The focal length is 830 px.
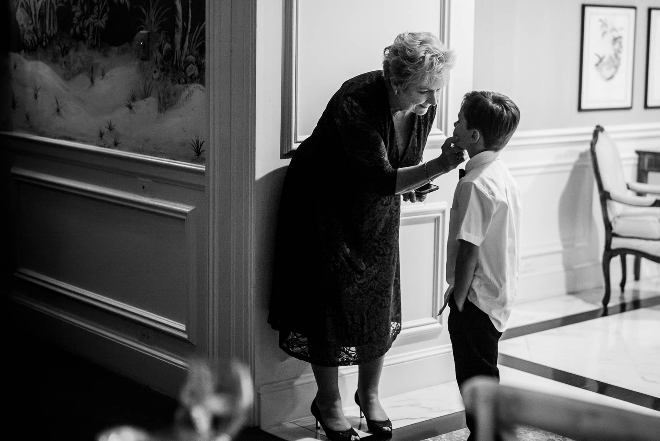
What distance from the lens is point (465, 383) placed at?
8.62ft

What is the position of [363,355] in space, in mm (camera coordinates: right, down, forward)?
(121, 491, 3014)

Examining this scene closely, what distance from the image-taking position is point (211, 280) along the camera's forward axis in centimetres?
327

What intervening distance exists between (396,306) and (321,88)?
888 millimetres

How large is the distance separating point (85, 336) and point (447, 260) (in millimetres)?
2086

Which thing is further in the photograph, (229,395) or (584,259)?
(584,259)

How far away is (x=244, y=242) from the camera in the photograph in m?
3.10

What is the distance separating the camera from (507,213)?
2.56 metres

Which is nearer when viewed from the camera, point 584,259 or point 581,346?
point 581,346

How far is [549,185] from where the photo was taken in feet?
18.1

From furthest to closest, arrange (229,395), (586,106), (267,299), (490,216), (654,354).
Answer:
(586,106) → (654,354) → (267,299) → (490,216) → (229,395)

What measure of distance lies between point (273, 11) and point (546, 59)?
2.89 meters

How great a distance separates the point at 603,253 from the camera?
17.9ft

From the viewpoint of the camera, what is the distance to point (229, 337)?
10.6 feet

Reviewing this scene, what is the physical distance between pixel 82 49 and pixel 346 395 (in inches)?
79.1

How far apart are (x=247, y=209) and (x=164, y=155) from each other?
607 millimetres

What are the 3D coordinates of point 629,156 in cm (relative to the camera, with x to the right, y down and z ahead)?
(217, -46, 601)

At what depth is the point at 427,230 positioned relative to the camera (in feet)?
11.8

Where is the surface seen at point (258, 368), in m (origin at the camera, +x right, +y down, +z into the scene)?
(-0.27, 0.56, 3.14)

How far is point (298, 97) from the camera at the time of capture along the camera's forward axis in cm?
310

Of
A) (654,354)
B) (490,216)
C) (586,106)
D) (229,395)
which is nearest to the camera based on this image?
(229,395)

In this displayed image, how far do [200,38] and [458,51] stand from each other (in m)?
1.12

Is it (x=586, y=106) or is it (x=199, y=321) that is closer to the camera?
(x=199, y=321)
